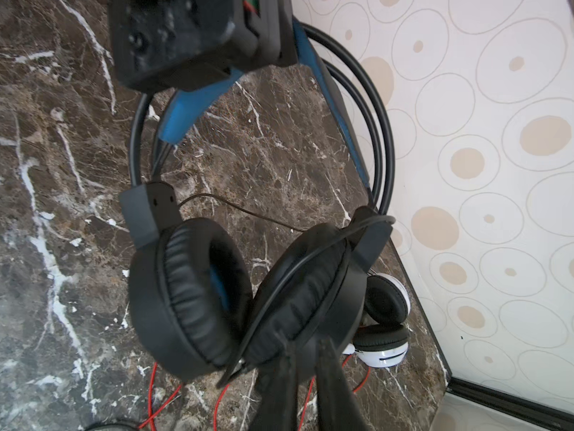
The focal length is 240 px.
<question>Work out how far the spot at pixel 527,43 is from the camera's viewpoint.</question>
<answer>31.8 centimeters</answer>
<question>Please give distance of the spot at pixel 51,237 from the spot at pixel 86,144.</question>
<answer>11.4 centimeters</answer>
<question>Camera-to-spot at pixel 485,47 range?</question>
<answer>35.3 centimeters</answer>
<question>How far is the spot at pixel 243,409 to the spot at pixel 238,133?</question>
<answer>40.7 centimeters</answer>
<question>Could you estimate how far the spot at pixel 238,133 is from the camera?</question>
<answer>44.0 centimeters</answer>
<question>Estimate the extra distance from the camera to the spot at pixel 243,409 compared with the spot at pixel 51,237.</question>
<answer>5.9 centimeters</answer>
